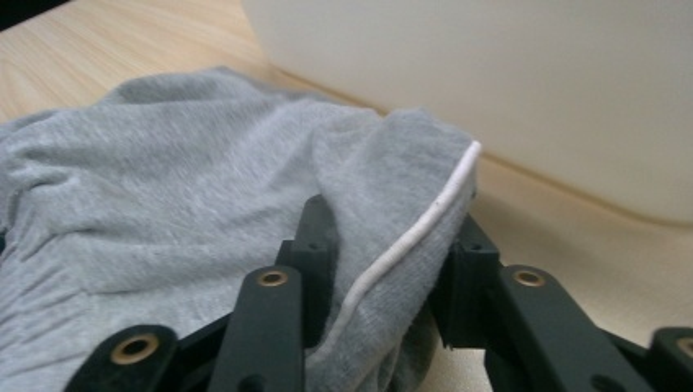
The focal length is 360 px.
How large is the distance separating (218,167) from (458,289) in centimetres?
13.3

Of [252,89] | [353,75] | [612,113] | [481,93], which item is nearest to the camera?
[612,113]

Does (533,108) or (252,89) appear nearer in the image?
(533,108)

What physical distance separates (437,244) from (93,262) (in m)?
0.12

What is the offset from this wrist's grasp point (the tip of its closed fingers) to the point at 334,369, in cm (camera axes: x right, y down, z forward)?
(-1.1, 3.0, -3.8)

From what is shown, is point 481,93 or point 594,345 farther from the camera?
point 481,93

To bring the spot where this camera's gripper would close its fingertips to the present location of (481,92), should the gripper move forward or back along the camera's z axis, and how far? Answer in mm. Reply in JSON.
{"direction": "forward", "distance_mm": 24}

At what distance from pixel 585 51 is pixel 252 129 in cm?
14.6

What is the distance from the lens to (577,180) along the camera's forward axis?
5.29 inches

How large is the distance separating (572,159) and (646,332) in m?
0.06

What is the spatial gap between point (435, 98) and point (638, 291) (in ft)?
0.33

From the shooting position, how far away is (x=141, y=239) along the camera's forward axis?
13.6cm

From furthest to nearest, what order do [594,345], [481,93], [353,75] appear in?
[353,75] > [481,93] > [594,345]

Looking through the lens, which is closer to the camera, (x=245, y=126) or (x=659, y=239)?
(x=659, y=239)

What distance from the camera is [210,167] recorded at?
0.17m

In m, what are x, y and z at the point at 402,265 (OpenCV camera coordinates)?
(0.013, 0.015, 0.078)

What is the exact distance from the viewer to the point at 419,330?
0.09 metres

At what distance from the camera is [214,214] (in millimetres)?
149

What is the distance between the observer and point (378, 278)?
7.7cm

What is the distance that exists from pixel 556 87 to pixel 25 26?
1.734 ft

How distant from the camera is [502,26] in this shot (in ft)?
0.37

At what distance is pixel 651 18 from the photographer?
0.08 meters

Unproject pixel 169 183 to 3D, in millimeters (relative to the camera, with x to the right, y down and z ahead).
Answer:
(-82, -6, 165)

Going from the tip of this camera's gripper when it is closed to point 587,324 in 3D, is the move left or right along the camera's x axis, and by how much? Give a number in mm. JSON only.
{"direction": "right", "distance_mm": 30}

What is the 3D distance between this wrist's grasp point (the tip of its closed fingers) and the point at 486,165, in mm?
73

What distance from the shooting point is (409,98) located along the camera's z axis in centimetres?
16.7

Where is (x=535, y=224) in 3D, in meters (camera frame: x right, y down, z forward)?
(0.073, 0.011, 0.136)
